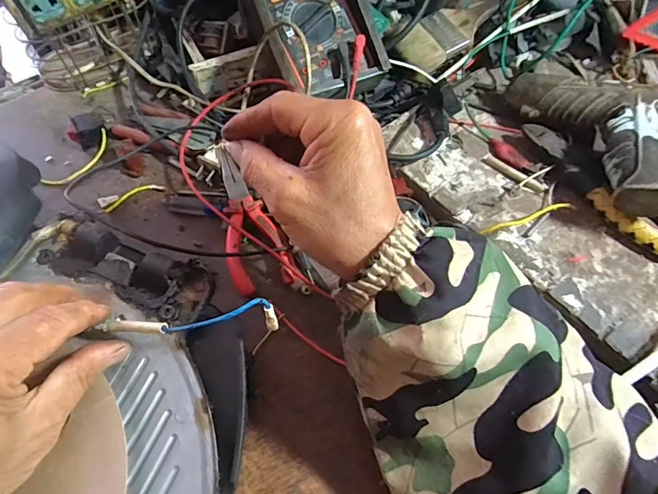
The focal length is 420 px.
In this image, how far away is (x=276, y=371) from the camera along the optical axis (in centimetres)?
33.2

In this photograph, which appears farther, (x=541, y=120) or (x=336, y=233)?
(x=541, y=120)

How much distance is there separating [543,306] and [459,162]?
0.205 meters

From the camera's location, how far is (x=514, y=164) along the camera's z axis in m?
0.405

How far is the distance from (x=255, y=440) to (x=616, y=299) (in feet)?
0.968

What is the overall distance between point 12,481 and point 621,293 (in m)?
0.416

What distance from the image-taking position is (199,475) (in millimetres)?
229

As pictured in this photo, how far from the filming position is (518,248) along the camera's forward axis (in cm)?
36.0

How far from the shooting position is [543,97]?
0.405 metres

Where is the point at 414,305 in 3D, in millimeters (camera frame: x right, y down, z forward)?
(42, 29, 214)

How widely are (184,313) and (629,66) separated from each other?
563 mm

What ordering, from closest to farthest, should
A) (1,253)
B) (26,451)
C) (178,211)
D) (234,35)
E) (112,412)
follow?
(26,451) < (112,412) < (1,253) < (178,211) < (234,35)

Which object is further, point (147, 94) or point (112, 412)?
point (147, 94)

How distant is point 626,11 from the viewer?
1.657 ft

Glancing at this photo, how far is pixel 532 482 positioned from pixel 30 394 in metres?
0.261

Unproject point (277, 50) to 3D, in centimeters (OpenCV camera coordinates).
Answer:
(-4.9, -18.5, 39.2)

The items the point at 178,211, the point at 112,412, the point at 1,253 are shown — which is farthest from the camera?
the point at 178,211

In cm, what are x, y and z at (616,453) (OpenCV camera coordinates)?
(14.8, 10.7, 23.0)

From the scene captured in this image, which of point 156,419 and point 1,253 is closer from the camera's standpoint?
point 156,419

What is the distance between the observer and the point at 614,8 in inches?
19.56

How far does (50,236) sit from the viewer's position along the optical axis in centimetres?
29.3

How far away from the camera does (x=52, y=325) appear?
0.663 ft

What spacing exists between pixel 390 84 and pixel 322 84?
10.5 cm
